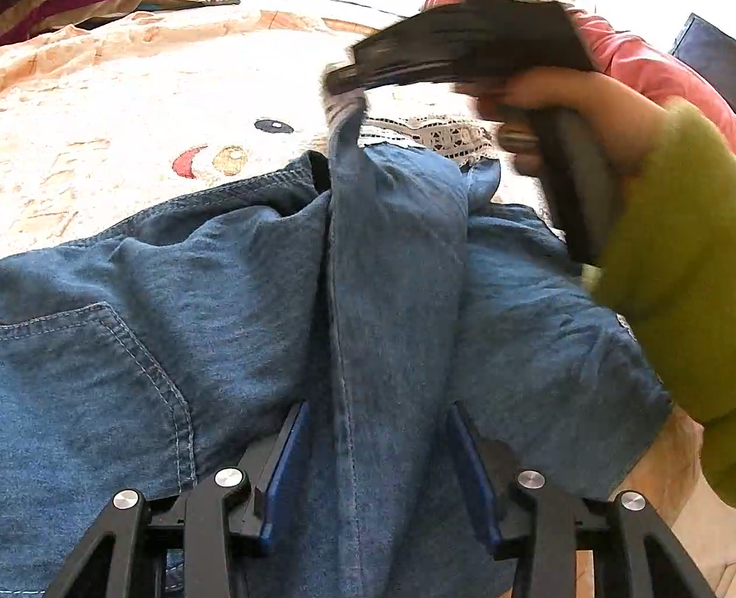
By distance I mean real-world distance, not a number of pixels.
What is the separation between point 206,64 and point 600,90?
38.0 cm

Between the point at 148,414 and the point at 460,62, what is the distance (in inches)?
6.92

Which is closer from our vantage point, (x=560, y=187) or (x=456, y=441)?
(x=456, y=441)

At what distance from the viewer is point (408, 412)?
114mm

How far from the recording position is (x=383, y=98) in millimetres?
361

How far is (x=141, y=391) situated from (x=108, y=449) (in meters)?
0.023

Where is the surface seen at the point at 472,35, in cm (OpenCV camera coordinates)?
(4.1, -10.9, 11.4)

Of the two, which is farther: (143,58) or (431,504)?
(143,58)

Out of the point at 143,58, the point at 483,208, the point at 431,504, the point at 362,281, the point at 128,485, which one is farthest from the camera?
the point at 143,58

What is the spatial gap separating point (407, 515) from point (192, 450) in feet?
0.226

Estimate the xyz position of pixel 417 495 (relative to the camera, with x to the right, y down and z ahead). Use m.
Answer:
(0.016, 0.063, 0.103)

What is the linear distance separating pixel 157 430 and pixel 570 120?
7.73 inches

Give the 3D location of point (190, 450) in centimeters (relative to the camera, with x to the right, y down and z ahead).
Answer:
(-5.4, 4.5, 9.2)

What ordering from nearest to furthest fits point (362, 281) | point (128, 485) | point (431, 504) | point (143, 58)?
point (128, 485) → point (431, 504) → point (362, 281) → point (143, 58)

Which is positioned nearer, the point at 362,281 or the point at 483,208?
the point at 362,281

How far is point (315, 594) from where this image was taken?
2.90 inches

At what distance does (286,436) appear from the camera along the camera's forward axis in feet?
0.296

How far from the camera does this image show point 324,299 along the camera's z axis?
12.4cm

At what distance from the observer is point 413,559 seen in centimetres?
9.0

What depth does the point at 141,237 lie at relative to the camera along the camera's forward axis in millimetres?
132

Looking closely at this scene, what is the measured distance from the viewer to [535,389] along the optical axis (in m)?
0.146

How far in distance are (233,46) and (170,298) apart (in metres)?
0.419

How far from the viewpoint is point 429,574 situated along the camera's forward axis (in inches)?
3.44
